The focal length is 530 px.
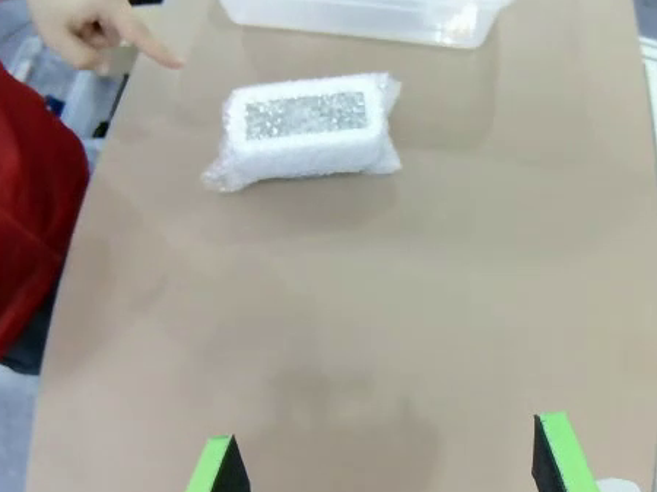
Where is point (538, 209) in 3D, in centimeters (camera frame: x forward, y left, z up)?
(48.3, -20.1, 3.8)

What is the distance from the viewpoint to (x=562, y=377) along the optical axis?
0.429m

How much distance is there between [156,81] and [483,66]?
36.4cm

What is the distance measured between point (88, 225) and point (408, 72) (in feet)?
1.215

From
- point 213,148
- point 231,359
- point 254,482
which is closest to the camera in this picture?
point 254,482

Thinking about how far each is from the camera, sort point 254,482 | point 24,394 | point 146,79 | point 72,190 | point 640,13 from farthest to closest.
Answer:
point 640,13 → point 24,394 → point 72,190 → point 146,79 → point 254,482

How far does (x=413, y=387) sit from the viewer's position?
1.438ft

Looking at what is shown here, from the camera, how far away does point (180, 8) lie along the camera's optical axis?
23.75 inches

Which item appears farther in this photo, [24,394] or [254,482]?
[24,394]

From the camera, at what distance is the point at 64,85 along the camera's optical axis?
5.635 feet

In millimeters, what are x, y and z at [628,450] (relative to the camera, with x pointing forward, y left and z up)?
(401, -270, -183)

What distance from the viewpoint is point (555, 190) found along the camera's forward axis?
0.489 metres

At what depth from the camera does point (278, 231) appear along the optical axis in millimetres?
494

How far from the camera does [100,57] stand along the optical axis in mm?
386

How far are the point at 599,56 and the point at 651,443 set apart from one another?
1.423 ft

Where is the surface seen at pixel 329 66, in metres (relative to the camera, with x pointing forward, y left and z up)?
(0.553, 0.002, 0.194)

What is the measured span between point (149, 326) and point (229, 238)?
0.112m

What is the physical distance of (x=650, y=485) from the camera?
1.270 feet

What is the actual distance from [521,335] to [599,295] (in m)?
0.088

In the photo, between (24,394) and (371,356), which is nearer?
(371,356)

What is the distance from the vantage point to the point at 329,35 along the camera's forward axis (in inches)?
22.30

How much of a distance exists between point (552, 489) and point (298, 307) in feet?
1.200

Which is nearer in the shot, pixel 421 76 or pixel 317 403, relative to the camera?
pixel 317 403
